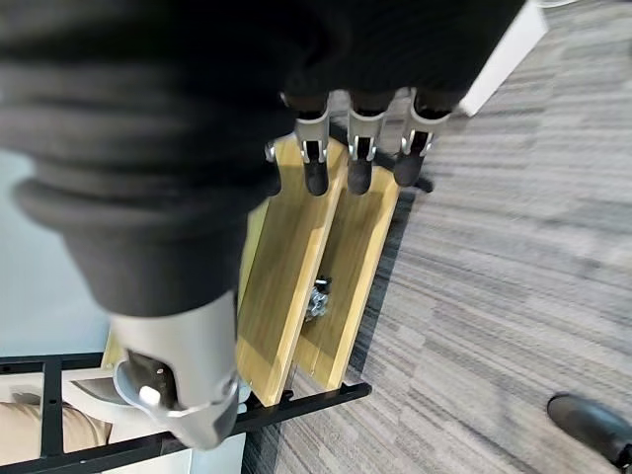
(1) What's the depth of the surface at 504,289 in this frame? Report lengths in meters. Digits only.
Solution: 0.608
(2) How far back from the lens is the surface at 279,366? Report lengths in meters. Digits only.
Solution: 0.623
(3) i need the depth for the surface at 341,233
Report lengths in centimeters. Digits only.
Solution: 80.3
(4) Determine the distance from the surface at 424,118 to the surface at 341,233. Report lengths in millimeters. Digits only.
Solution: 688
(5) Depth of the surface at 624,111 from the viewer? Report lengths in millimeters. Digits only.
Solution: 514
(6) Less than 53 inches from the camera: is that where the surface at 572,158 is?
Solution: Yep.
